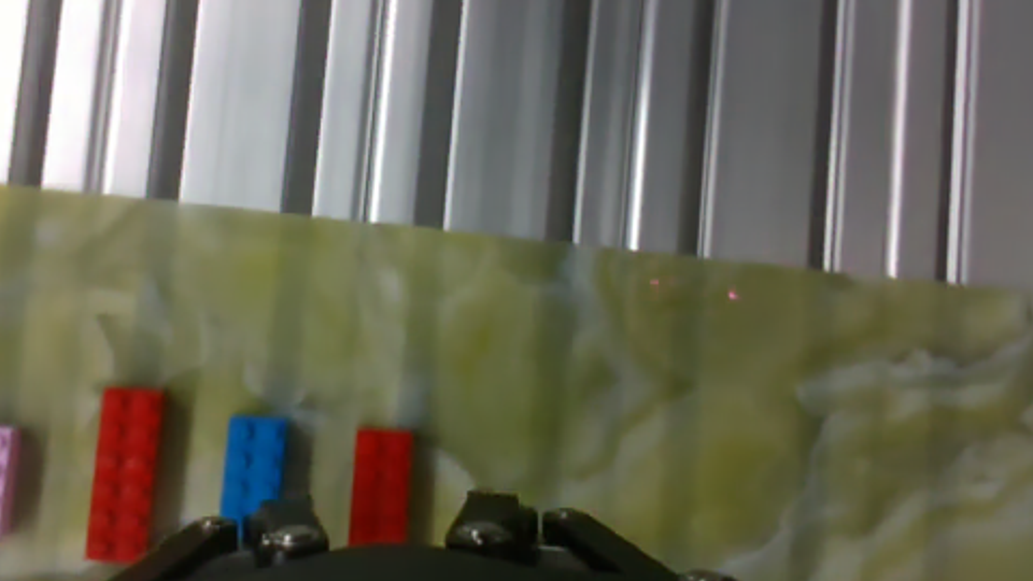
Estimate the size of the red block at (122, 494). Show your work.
Physical size: about 4.6 cm
Edge pixels: (115, 560), (134, 389)
Size in the image = sqrt((134 - 115)^2 + (560 - 389)^2) = 172 px
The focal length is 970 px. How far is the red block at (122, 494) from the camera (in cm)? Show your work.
Distance = focal length * physical size / size in the image = 970 * 4.6 / 172 = 25.9 cm
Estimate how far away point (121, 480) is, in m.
0.265
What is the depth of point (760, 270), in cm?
28.8
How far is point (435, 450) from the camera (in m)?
0.280
